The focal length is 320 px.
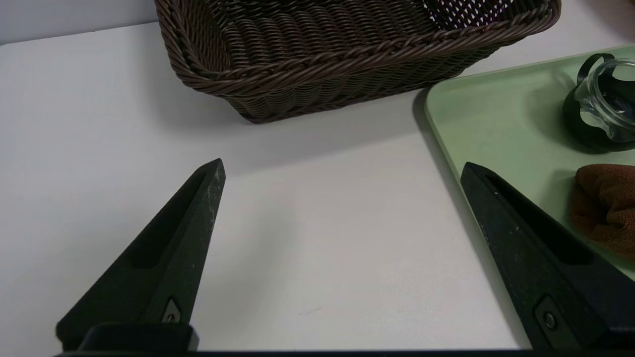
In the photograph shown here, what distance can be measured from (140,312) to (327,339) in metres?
0.19

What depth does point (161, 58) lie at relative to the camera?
34.1 cm

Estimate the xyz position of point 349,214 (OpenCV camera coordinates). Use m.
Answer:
(0.027, 0.029, 0.271)

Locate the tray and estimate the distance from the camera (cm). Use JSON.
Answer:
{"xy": [496, 124], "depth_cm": 30.8}

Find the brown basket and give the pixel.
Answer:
(347, 44)

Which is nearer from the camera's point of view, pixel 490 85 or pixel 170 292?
pixel 170 292

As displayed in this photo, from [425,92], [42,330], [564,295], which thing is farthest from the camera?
[425,92]

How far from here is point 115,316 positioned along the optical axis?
0.06 m

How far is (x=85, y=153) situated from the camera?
29.1 cm

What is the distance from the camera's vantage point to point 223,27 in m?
0.34

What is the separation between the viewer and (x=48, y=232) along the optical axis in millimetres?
260

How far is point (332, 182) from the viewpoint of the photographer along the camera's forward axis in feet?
0.93

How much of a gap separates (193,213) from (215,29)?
0.28 m

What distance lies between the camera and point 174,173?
11.17 inches

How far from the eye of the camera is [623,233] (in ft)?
0.70

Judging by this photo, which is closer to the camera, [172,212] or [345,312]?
[172,212]

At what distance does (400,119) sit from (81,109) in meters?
0.31

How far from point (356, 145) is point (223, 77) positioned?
0.14 metres

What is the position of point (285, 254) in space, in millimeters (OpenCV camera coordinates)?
(-25, 59, 256)
